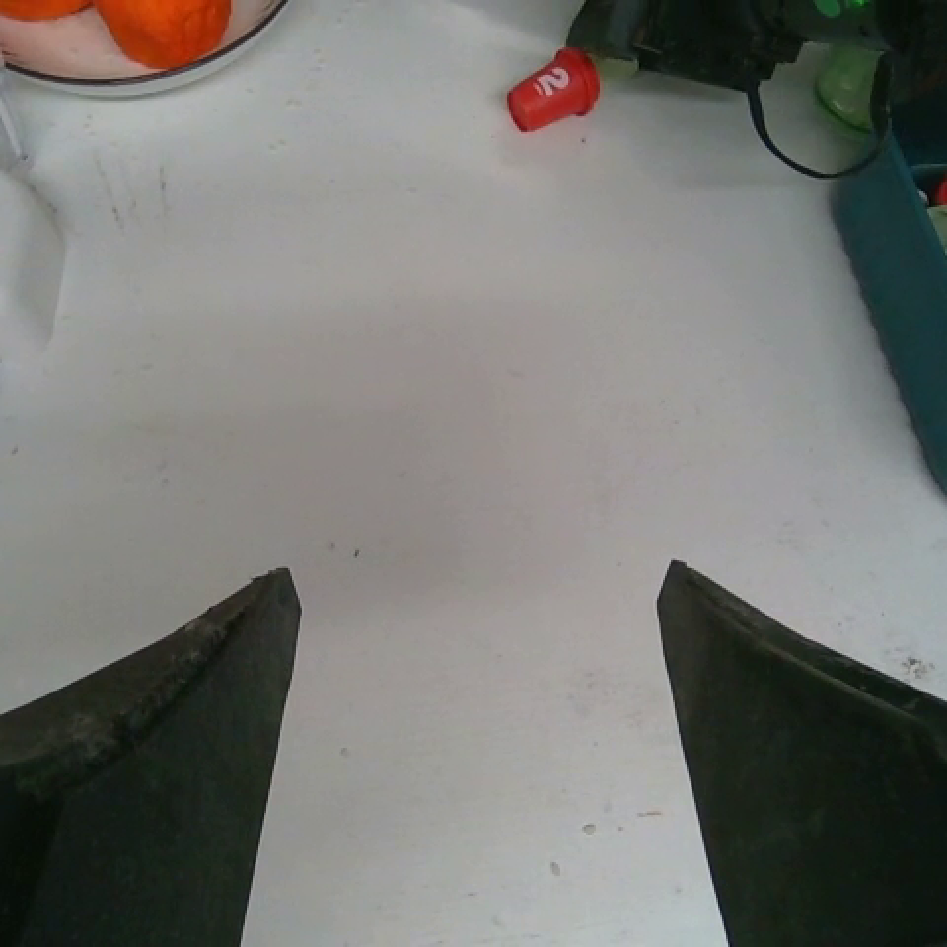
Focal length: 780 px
<question>Not the length, the width: how wide is the red capsule?</question>
<answer>approx. 2.9 cm</answer>
<question>What length does the red capsule have?</question>
<answer>approx. 5.3 cm</answer>
<question>depth of the table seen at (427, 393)</question>
<answer>approx. 37.1 cm</answer>
